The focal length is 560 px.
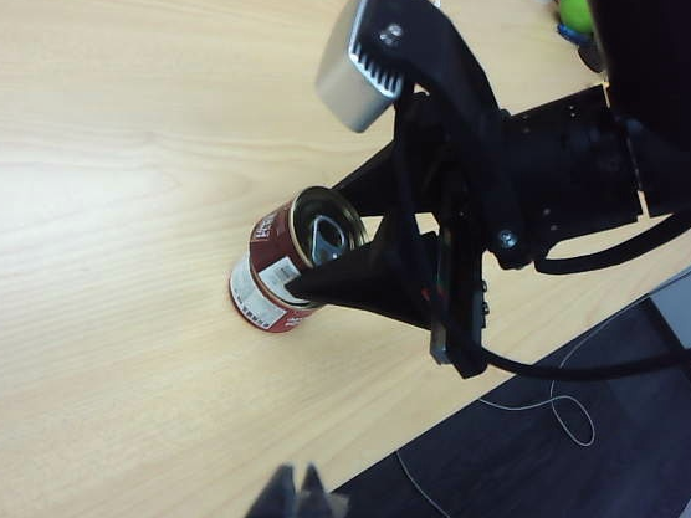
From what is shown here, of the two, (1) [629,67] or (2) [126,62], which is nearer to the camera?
(1) [629,67]

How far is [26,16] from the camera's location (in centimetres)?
35.3

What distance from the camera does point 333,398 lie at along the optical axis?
1.116 feet

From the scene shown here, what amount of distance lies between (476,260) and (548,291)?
326 millimetres

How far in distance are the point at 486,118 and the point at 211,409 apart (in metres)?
0.198

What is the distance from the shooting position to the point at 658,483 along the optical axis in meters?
1.596

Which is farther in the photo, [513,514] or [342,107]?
[513,514]

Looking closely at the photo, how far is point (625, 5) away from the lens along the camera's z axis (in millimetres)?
177

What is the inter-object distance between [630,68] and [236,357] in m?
0.236

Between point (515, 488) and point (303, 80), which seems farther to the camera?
point (515, 488)

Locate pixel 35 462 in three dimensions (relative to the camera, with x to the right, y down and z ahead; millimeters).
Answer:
(-132, 87, 243)

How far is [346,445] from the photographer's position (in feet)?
1.077

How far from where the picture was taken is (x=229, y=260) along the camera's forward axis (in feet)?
1.141

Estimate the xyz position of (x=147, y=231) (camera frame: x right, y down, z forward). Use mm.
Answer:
(-114, -16, 327)

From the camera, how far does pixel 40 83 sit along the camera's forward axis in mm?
336

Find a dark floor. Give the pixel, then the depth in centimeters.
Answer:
(541, 485), 135.0 centimeters

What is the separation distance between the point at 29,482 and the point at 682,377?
2201 millimetres

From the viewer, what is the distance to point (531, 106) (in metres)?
0.709
